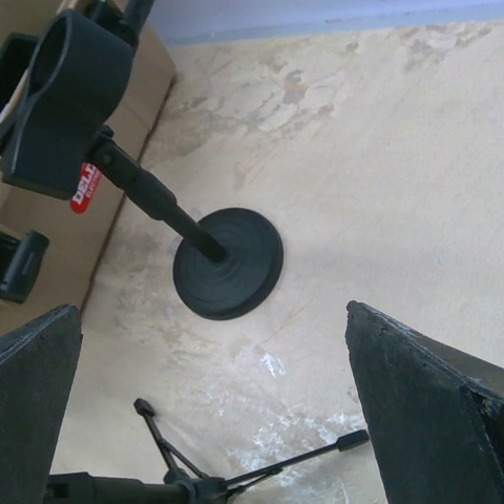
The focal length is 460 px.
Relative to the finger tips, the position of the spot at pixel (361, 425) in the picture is lower.
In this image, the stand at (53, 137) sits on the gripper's left.
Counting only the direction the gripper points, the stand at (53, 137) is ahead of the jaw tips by 141 mm.
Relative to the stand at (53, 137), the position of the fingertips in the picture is lower.
